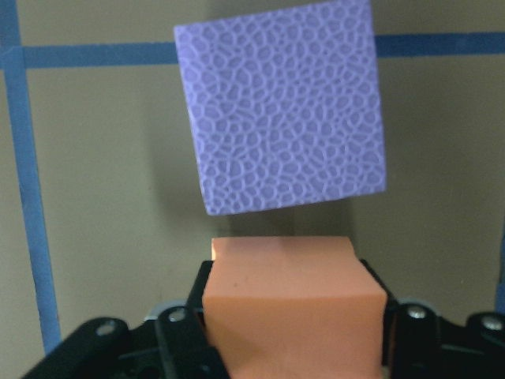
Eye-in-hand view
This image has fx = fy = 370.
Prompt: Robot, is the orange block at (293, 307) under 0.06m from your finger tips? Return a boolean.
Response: true

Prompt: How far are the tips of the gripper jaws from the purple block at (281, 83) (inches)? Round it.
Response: 3in

